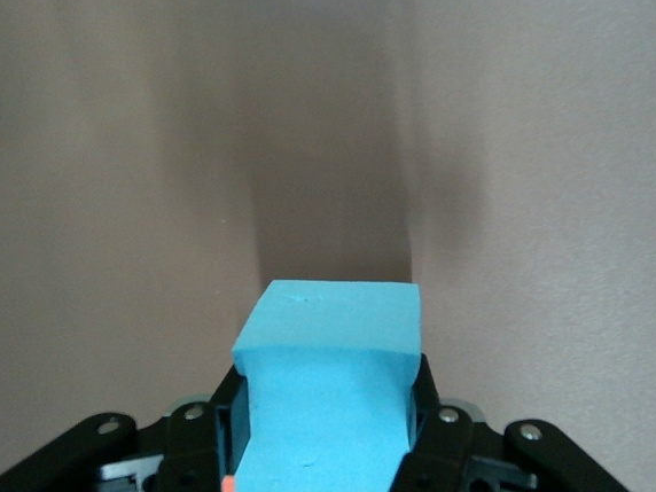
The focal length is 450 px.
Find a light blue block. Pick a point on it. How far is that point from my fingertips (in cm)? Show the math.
Where the fingertips would meet: pixel (333, 389), depth ≈ 16.4 cm
Light blue block: pixel (330, 382), depth ≈ 13.2 cm
Ahead = object depth - fingertip depth = 13.2 - 16.4 = -3.2 cm
Right of the fingertips ≈ 0.1 cm
Down from the fingertips ≈ -1.4 cm
Straight-line distance = sqrt(ahead^2 + right^2 + down^2) = sqrt((-3.2)^2 + 0.1^2 + (-1.4)^2) = 3.5 cm
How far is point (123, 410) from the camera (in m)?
0.26
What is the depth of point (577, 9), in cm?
16.2
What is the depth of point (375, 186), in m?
0.19
